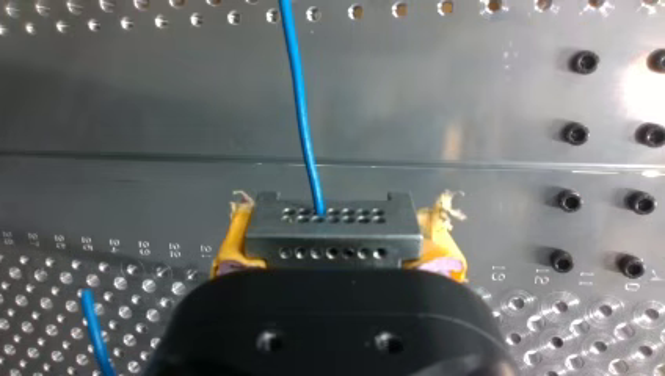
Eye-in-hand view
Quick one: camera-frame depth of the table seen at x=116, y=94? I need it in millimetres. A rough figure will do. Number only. 258
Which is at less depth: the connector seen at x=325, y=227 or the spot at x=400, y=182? connector seen at x=325, y=227
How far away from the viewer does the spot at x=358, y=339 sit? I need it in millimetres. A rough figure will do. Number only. 73
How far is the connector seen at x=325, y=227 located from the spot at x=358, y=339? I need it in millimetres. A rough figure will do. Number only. 45
